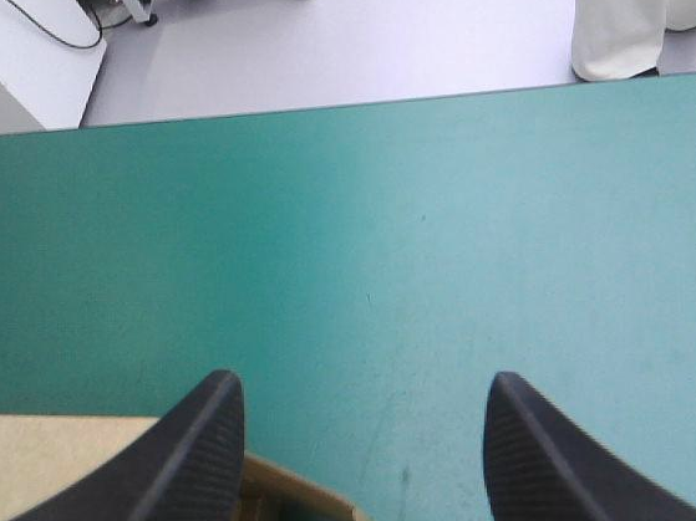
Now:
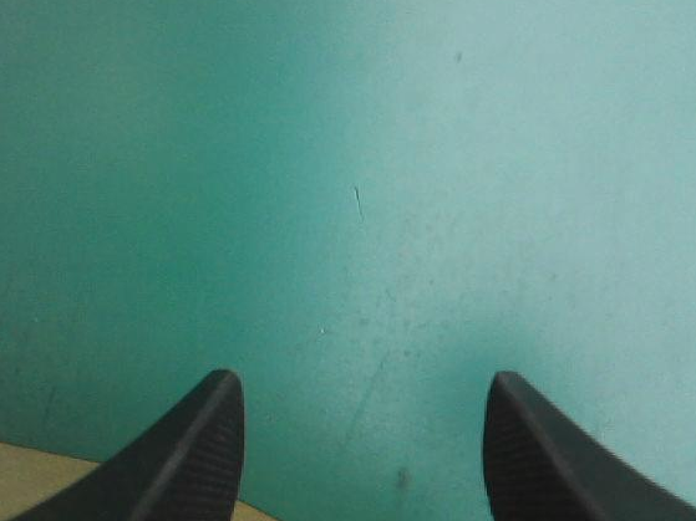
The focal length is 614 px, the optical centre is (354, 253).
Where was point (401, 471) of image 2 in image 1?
[404, 471]
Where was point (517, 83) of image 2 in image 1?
[458, 230]
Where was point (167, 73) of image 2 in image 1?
[243, 239]
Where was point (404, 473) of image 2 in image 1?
[406, 471]
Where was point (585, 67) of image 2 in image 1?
[496, 220]
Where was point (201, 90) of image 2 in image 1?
[265, 247]
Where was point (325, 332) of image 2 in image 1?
[350, 385]
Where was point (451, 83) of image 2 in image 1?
[419, 233]
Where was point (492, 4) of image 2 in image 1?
[439, 190]
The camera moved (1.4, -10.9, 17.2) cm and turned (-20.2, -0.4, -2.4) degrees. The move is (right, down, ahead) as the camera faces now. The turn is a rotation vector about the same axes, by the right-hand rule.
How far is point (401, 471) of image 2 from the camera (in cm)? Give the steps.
Match in image 1: (404, 471)
Lens distortion: small
Without the rotation = (404, 471) rotated by (20.2, 0.4, 2.4) degrees = (401, 248)
Disparity in y = 248 - 471 = -223 px
Pixels from centre = 248 - 253 = -5 px
Depth = (focal length × move down - pixels from centre × move ahead) / disparity = (614 × (-10.9) - (-5) × 17.2) / (-223) = (-6692.6 - (-86)) / (-223) = -6606.6 / (-223) = 29.6 cm
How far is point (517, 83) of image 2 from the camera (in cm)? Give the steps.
Match in image 1: (458, 230)
Lens distortion: small
Without the rotation = (458, 230) rotated by (20.2, 0.4, 2.4) degrees = (477, 6)
Disparity in y = 6 - 83 = -77 px
Pixels from centre = 6 - 253 = -247 px
Depth = (focal length × move down - pixels from centre × move ahead) / disparity = (614 × (-10.9) - (-247) × 17.2) / (-77) = (-6692.6 - (-4248.4)) / (-77) = -2444.2 / (-77) = 31.7 cm
